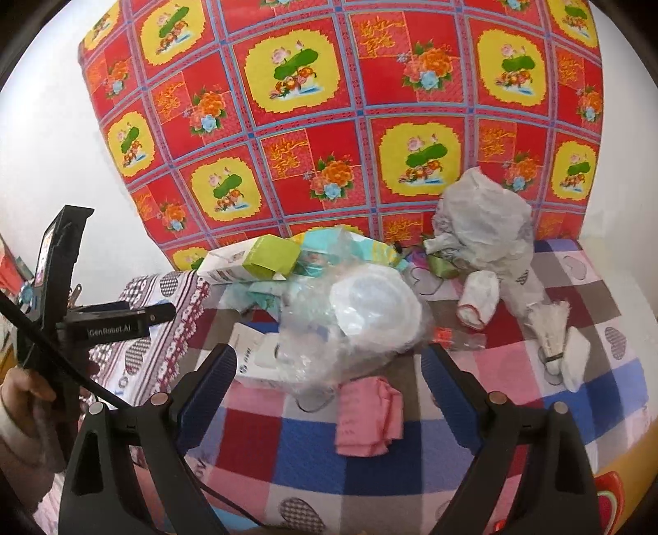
pixel <339, 123> depth value ... 11.0in
pixel <235, 250> observed depth ... 14.2in
sensor-to-pixel <141, 142> distance ... 11.1in
pixel <149, 224> camera depth ... 15.8in
pixel <503, 132> z distance from camera ... 9.6in
camera-to-pixel <431, 363> distance ... 3.9in
pixel <228, 362> camera range ... 3.9in
pixel <431, 363> to pixel <339, 123> straight line ... 11.6in
